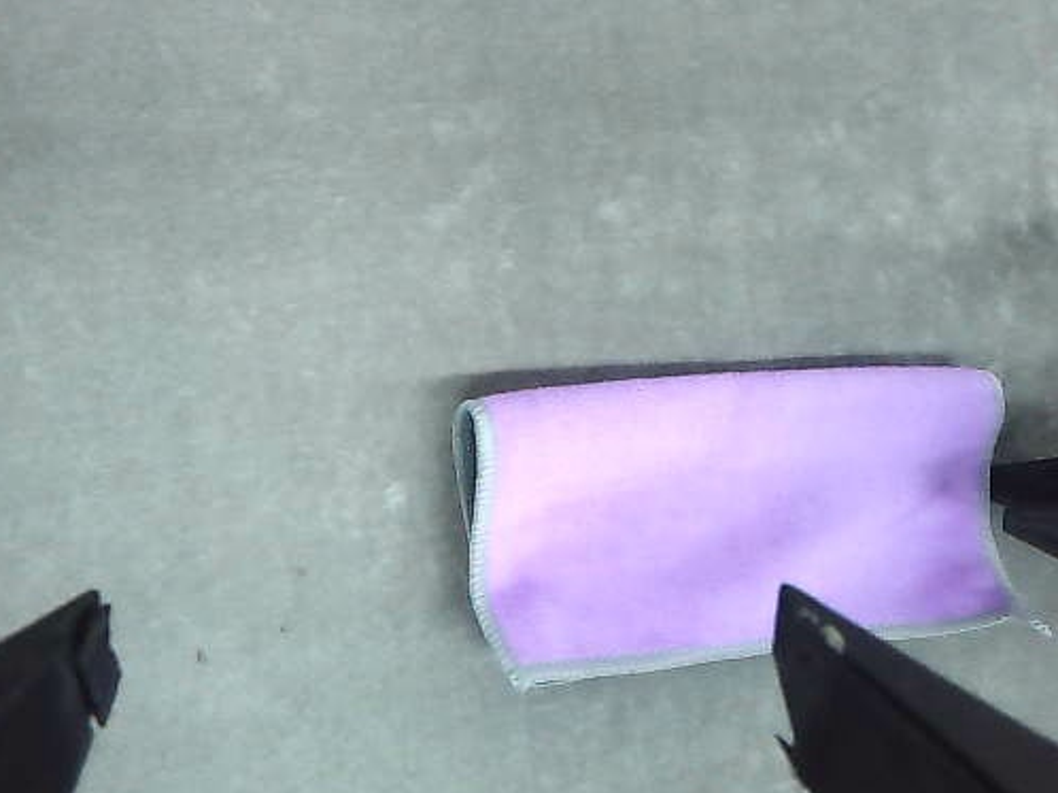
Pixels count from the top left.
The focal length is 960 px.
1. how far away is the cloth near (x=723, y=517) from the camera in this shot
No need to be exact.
Somewhere near 39 cm.
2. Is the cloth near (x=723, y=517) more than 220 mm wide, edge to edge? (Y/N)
N
